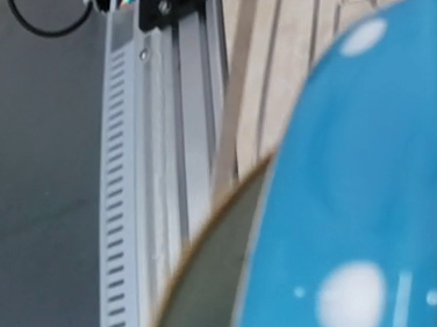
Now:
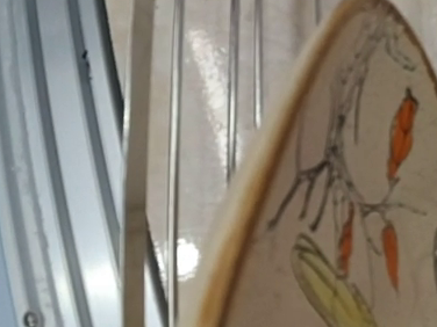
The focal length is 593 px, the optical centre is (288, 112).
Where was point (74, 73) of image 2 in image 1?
[208, 186]
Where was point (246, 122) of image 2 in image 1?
hidden
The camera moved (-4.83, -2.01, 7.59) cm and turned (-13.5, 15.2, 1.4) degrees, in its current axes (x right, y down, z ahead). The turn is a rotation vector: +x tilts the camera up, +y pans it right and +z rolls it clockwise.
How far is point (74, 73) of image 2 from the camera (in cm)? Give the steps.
Same point in image 1: (208, 186)
Lens distortion: too large to triangulate
Depth by eye: about 32.3 cm
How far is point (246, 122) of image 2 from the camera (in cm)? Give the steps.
Same point in image 1: hidden, so can't triangulate
Depth by eye: about 29.0 cm
